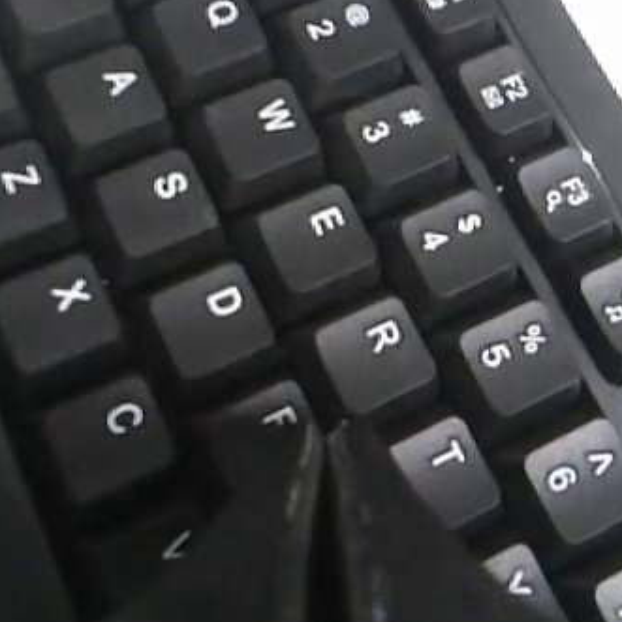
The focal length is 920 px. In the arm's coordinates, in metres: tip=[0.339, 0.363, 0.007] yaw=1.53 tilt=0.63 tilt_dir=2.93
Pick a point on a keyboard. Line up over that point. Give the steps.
Keyboard: at (117, 168)
Where the gripper would land: (318, 541)
Error right in the picture ≈ -0.030 m
Error up in the picture ≈ 0.052 m
Picture right, in the arm's axes = (cos(yaw), sin(yaw)) = (cos(1.53), sin(1.53)) = (0.041, 0.999)
Picture up, in the arm's axes = (-sin(yaw), cos(yaw)) = (-0.999, 0.041)
Move = error right · picture right + error up · picture up = -0.030 · (0.041, 0.999) + 0.052 · (-0.999, 0.041) = (-0.053, -0.028) m
Goal = tip + move = (0.339, 0.363) + (-0.053, -0.028) = (0.286, 0.335) m
Length of the move = √((-0.053)² + (-0.028)²) = 0.060 m
Lined up before the move (within 0.02 m)? 0.060 ≥ 0.02, so no
